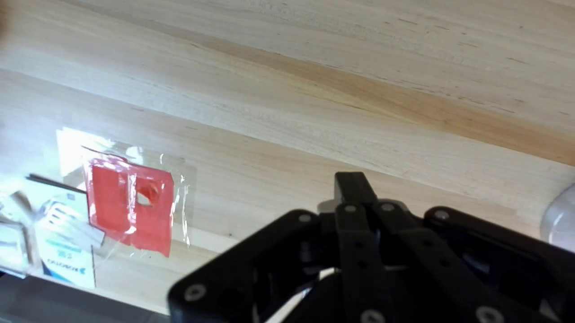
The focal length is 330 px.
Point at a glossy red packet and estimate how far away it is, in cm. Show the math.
Pixel: (128, 187)
Edges: (86, 189), (172, 216)
Size in pixels = sqrt((172 - 86)^2 + (216 - 189)^2) = 90 px
Actual size: about 12.8 cm
Distance = focal length * actual size / size in pixels = 330 * 12.8 / 90 = 46.9 cm
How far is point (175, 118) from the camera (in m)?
0.39
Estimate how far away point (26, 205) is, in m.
0.50
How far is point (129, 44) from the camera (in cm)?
35.8
